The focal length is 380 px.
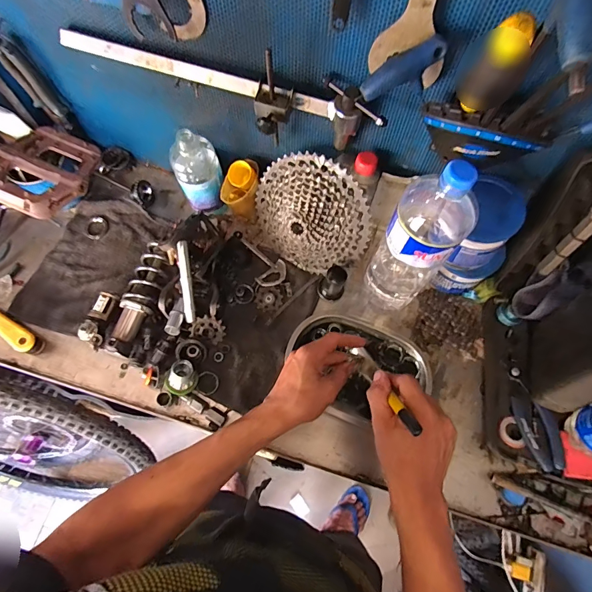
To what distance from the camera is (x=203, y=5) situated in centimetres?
42.3

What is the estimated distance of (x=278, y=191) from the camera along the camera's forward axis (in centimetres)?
59.1

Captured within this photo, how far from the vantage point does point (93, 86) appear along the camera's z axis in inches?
23.30

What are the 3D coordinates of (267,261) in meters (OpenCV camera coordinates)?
(-0.051, -0.060, 0.665)

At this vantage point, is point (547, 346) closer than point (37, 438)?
Yes

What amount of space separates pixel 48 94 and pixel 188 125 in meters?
0.23

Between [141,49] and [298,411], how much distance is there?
0.48 meters

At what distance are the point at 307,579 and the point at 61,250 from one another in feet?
2.08

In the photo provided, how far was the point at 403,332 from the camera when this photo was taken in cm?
63.2

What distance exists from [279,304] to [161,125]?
1.150 ft

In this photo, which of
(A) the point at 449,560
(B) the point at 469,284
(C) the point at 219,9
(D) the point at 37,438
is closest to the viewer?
(A) the point at 449,560

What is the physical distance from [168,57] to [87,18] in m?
0.10

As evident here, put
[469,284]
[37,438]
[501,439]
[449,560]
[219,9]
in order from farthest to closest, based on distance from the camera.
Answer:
[37,438]
[469,284]
[501,439]
[219,9]
[449,560]

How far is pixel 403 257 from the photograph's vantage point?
0.47 metres

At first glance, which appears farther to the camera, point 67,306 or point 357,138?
point 67,306

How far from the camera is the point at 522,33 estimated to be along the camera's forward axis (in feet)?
0.94

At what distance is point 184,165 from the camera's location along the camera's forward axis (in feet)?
1.93

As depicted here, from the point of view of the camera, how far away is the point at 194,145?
569 mm

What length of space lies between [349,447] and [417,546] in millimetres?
205

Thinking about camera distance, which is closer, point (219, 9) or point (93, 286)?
point (219, 9)

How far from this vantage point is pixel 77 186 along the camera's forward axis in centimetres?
41.4

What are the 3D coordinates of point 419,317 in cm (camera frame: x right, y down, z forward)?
(20.8, 3.6, 63.9)

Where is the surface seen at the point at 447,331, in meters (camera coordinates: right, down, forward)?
(0.248, 0.057, 0.623)
